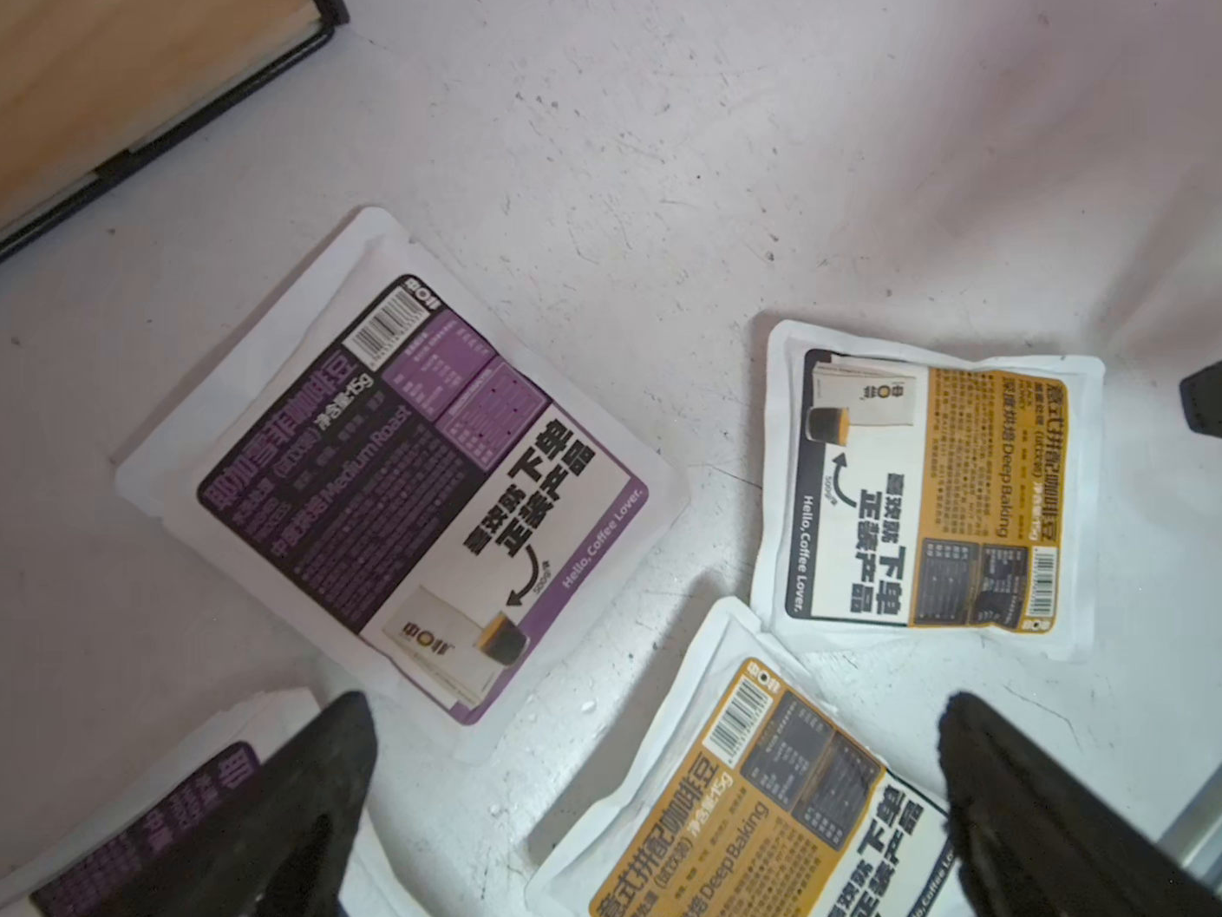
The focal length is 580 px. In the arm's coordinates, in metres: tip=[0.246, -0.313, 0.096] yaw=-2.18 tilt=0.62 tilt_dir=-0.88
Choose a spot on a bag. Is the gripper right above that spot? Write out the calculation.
Bag: at (930, 494)
Going straight down, the gripper lands at: (602, 613)
Offset right in the picture ≈ 0.103 m
Offset up in the picture ≈ 0.032 m
Picture right, in the arm's axes = (cos(yaw), sin(yaw)) = (cos(-2.18), sin(-2.18)) = (-0.572, -0.820)
Picture up, in the arm's axes = (-sin(yaw), cos(yaw)) = (0.820, -0.572)
Move = offset right × picture right + offset up × picture up = 0.103 × (-0.572, -0.820) + 0.032 × (0.820, -0.572) = (-0.033, -0.103) m
Goal = tip + move = (0.246, -0.313) + (-0.033, -0.103) = (0.213, -0.416) m
Length of the move = √((-0.033)² + (-0.103)²) = 0.108 m
Lined up (within 0.02 m)? 0.108 ≥ 0.02, so no
